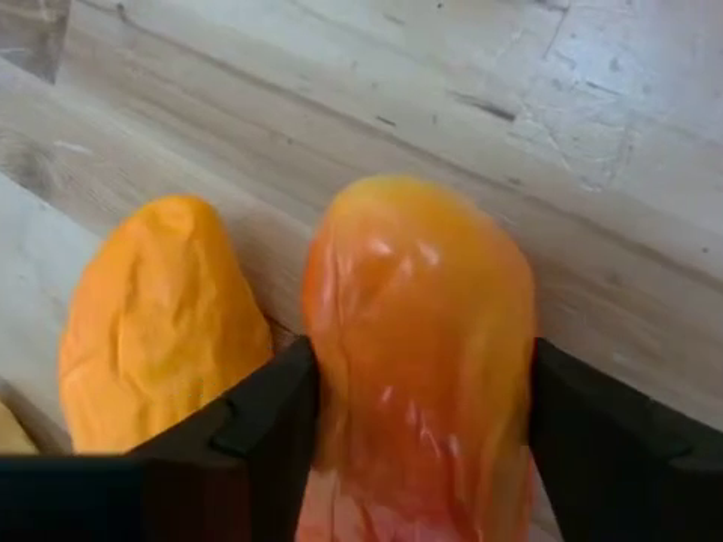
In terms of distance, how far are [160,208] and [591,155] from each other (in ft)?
0.37

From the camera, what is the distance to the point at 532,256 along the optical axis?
12.3 cm

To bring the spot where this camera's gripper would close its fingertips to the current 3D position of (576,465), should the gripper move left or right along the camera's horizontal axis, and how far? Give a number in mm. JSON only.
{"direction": "right", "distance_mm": 21}

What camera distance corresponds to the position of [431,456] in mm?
85

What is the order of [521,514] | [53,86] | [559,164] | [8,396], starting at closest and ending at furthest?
[521,514] → [559,164] → [53,86] → [8,396]

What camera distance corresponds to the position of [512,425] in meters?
0.09

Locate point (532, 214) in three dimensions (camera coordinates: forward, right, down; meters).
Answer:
(0.122, 0.043, -0.014)

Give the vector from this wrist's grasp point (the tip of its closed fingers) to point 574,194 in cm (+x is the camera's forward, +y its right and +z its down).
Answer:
(0.9, 3.9, -3.7)

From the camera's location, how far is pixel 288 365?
89 mm

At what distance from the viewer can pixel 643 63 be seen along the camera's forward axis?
0.11 m

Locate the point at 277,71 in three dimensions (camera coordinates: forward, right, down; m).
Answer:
(0.146, -0.025, -0.060)

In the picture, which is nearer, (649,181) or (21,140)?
(649,181)

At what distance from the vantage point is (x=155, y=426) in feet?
0.39

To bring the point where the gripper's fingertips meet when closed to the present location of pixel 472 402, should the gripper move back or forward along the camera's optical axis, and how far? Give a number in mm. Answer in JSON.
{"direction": "back", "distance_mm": 24}

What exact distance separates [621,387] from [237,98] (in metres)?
0.13

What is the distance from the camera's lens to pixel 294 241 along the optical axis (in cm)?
15.1

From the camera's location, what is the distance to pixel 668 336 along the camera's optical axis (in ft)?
0.37

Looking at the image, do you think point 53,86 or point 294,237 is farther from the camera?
point 53,86

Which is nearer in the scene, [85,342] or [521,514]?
[521,514]

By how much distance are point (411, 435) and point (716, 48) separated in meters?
0.10

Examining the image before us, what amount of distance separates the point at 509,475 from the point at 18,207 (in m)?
0.21

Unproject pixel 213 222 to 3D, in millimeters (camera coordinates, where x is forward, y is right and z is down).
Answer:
(134, -40, -13)

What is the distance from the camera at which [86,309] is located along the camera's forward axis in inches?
5.18

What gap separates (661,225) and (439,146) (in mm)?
57

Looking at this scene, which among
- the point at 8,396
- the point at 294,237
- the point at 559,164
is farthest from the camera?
the point at 8,396

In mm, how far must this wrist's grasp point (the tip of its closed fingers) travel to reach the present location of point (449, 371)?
24

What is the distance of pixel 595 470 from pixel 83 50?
20.3cm
